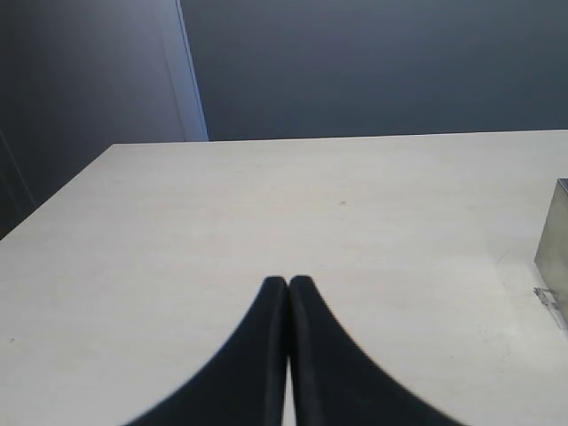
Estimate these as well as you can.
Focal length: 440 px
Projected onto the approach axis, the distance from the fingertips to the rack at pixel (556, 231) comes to 24 centimetres.
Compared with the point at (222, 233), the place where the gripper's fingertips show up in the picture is lower.
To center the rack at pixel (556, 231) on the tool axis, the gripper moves 23 centimetres to the right and 9 centimetres down.
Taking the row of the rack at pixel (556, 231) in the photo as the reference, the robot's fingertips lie below it.
